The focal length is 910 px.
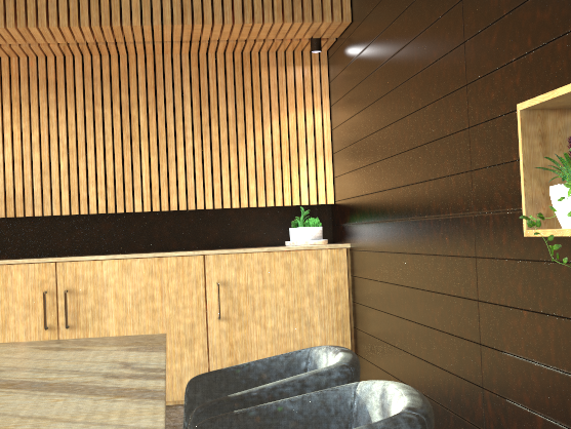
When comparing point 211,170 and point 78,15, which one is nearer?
point 78,15

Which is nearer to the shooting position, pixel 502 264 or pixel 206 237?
pixel 502 264

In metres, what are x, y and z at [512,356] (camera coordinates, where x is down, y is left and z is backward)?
(0.65, -1.04, -4.20)

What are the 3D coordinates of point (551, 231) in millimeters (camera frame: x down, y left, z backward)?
(58, -912, -3133)

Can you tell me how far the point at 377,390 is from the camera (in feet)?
8.69

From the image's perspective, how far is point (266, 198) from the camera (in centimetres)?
853

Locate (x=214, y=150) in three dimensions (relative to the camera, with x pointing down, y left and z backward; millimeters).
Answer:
(-585, 646, -8282)

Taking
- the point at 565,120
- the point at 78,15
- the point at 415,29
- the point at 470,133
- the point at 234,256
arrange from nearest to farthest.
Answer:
the point at 565,120
the point at 470,133
the point at 415,29
the point at 78,15
the point at 234,256

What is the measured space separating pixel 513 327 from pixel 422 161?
1585 millimetres

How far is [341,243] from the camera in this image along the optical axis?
8136 millimetres

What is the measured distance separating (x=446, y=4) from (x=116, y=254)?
4.29 metres

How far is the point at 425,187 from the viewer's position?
5.46 meters

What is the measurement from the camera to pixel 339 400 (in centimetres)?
275

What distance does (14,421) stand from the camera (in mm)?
2349

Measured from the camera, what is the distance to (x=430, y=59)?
526 centimetres

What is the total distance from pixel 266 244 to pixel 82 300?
1.86 meters

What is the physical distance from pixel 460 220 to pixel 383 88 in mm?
1804

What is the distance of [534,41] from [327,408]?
6.22 ft

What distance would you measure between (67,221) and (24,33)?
1.87 meters

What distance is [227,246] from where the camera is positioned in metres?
8.47

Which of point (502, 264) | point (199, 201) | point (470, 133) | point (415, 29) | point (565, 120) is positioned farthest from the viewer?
point (199, 201)

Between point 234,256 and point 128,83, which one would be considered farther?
point 128,83

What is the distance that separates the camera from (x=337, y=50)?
7.97 meters
